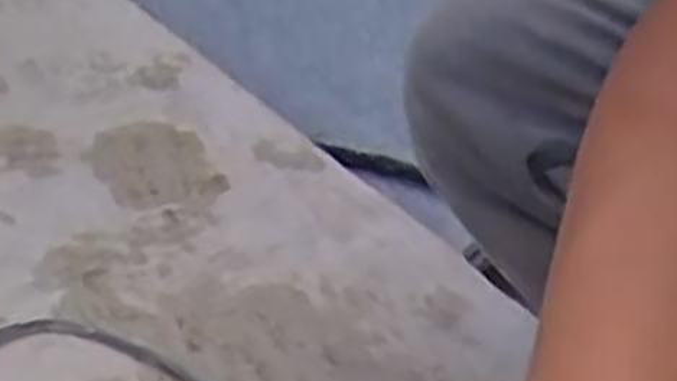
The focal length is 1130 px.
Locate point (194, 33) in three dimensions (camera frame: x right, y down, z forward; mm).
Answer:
(-144, -157, 1122)

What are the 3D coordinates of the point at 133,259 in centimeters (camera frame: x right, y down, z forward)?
(-13.5, 4.6, 74.0)

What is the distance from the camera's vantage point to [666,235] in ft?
0.95

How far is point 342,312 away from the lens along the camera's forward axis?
732mm

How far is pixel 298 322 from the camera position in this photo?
718 millimetres

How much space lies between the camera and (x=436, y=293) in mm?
761

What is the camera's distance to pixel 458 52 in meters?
0.45

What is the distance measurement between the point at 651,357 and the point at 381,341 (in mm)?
447

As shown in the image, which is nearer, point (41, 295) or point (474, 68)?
point (474, 68)

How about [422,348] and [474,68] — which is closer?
[474,68]

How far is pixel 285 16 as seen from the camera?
1.11 m

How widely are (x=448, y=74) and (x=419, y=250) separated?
34.2 centimetres

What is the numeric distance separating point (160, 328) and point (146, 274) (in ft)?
0.17

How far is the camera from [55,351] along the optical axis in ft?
2.16

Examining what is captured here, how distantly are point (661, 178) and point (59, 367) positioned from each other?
44.1cm

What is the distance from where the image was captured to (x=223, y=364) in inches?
26.67

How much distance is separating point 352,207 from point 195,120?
0.502 feet

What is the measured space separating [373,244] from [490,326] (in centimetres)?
9.8

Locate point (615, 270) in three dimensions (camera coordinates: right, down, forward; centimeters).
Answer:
(6.7, 1.9, 29.1)

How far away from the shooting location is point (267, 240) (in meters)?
0.77
